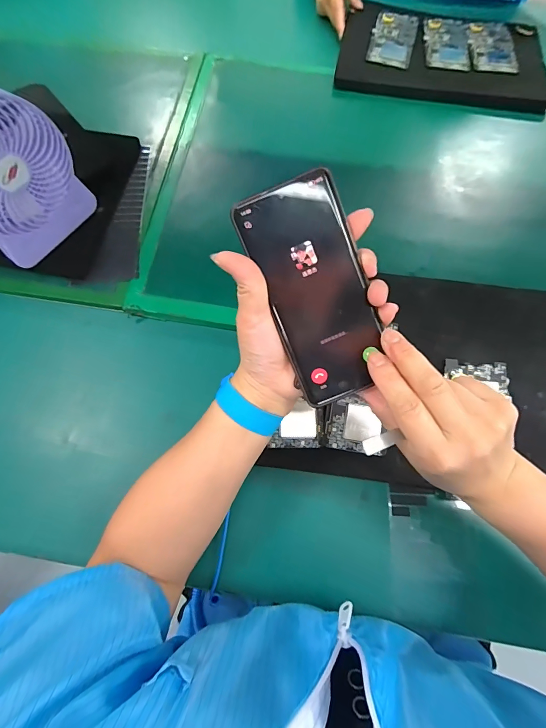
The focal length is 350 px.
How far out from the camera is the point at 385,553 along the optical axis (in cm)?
37.9

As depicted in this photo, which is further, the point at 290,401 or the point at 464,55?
the point at 464,55

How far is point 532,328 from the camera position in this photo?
16.63 inches

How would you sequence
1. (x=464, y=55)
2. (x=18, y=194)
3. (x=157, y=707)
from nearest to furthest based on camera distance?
(x=157, y=707) → (x=18, y=194) → (x=464, y=55)

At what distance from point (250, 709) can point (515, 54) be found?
0.891 m

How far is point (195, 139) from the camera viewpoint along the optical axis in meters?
0.534

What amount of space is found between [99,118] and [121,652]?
1419mm

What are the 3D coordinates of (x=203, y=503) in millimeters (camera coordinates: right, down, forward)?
(-59, 119, 293)

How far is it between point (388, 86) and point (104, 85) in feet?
3.050

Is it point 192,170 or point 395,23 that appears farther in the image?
point 395,23

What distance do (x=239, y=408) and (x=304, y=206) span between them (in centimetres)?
16.3

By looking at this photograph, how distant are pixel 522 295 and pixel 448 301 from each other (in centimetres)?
9.1

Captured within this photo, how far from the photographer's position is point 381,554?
381mm

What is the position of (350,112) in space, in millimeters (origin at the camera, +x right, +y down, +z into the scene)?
(128, -413, 579)

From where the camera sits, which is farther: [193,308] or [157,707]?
[193,308]

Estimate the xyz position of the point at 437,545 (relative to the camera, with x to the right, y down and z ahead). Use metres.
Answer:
(0.181, 0.200, 0.380)

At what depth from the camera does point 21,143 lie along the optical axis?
359 millimetres

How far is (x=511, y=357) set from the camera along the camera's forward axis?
42.1 cm

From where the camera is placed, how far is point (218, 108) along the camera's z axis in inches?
21.88

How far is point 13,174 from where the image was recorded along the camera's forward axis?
37.0cm

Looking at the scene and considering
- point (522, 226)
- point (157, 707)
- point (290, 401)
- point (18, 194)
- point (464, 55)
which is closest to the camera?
point (157, 707)

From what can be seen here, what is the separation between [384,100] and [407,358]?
55.8 cm

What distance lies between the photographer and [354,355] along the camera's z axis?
10.57 inches
